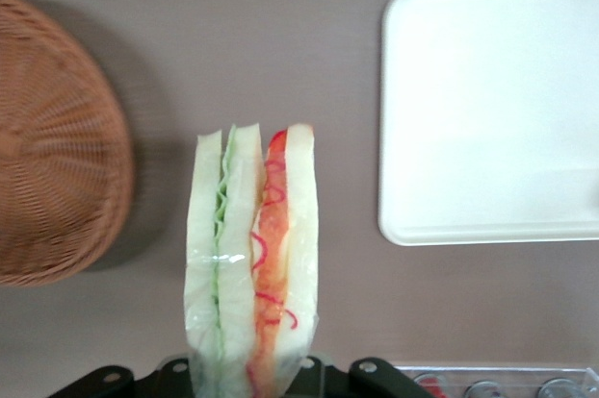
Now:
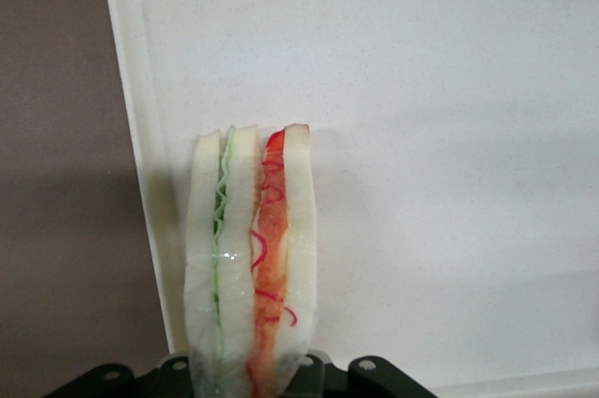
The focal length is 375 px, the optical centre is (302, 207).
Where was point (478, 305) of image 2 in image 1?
[529, 182]
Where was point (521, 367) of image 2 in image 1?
[547, 217]
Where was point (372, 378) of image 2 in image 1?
on the gripper
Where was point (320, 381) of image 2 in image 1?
on the gripper
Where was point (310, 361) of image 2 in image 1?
on the gripper
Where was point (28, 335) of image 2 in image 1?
hidden
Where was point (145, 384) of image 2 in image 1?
on the gripper
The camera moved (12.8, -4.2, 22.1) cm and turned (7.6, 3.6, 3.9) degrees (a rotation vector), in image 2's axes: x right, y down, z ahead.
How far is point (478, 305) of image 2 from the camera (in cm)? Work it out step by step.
Match in image 1: (529, 182)
Lens distortion: small
With the camera's turn undone = (529, 182) rotated by (-7.6, -3.6, -3.9) degrees = (497, 218)
Disparity in y = 218 - 305 = -87 px
Pixels from centre = 218 - 207 = 11 px
Depth = (focal length · move down - pixels from centre · move ahead) / disparity = (375 · (-4.2) - 11 · 22.1) / (-87) = (-1575 - 243.1) / (-87) = -1818.1 / (-87) = 20.9 cm
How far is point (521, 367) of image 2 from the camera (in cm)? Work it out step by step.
Match in image 1: (547, 217)
Lens distortion: small
With the camera's turn undone = (547, 217) rotated by (-7.6, -3.6, -3.9) degrees = (518, 250)
Disparity in y = 250 - 367 = -117 px
Pixels from centre = 250 - 207 = 43 px
Depth = (focal length · move down - pixels from centre · move ahead) / disparity = (375 · (-4.2) - 43 · 22.1) / (-117) = (-1575 - 950.3) / (-117) = -2525.3 / (-117) = 21.6 cm
